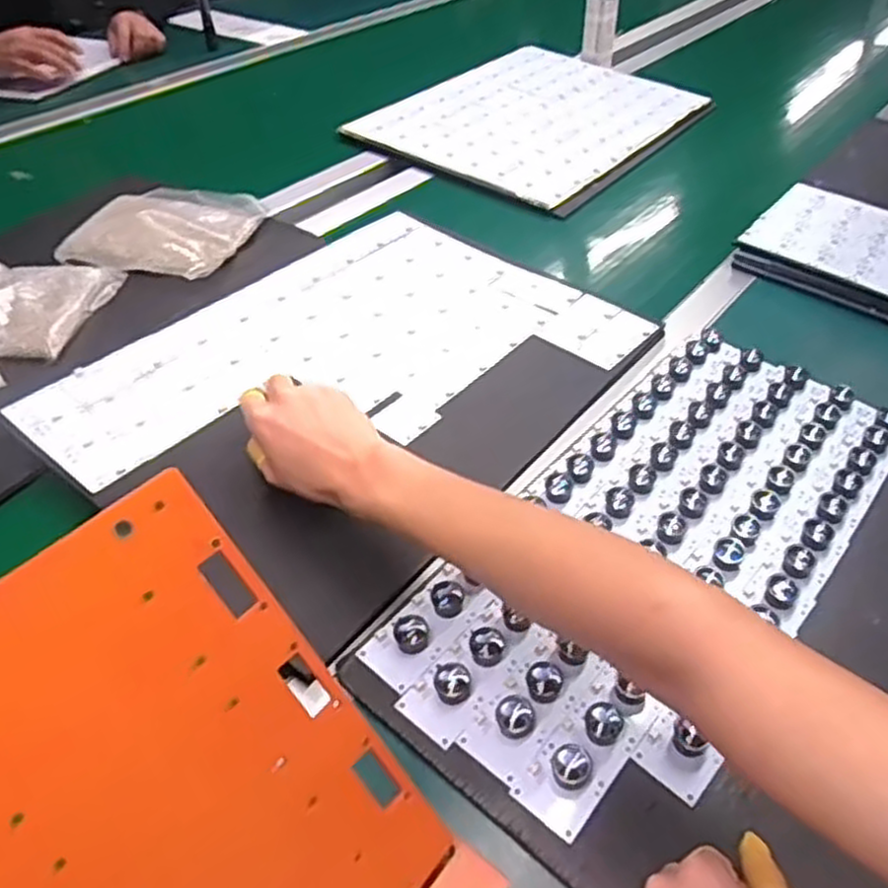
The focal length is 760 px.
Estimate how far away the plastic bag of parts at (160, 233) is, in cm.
85.4
